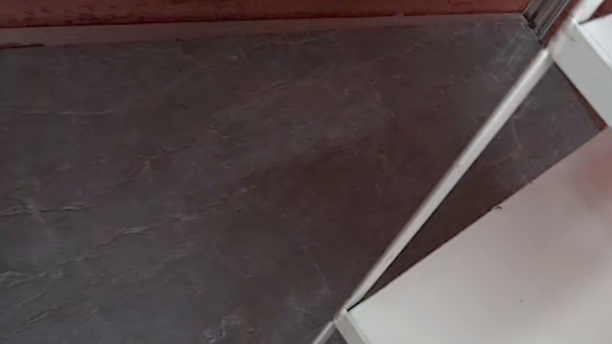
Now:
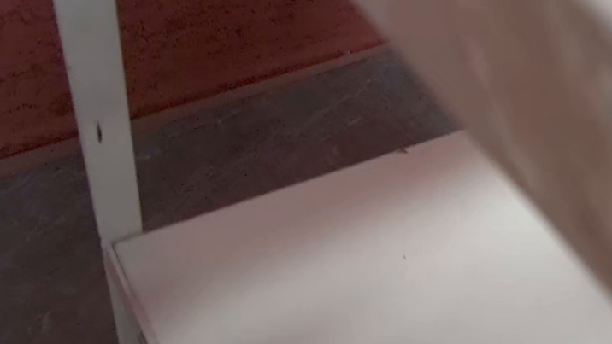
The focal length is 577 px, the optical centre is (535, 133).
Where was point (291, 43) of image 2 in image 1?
out of view
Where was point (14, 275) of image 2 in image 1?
[128, 121]
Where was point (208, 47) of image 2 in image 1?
out of view
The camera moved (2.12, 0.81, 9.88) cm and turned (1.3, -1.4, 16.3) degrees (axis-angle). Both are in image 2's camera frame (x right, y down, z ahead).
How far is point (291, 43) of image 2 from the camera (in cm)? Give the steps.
Match in image 1: out of view, so can't triangulate
Estimated depth ~ 53.7 cm
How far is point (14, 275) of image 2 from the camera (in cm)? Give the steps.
Match in image 1: (128, 121)
Lens distortion: small, but non-square pixels can throw off triangulation
Estimated depth ~ 32.9 cm
